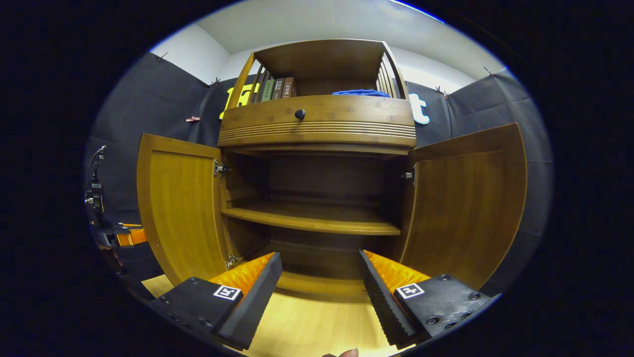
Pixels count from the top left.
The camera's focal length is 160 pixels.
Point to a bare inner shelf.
<312, 220>

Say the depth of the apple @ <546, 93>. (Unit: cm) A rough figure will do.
I can't find the apple in this picture.

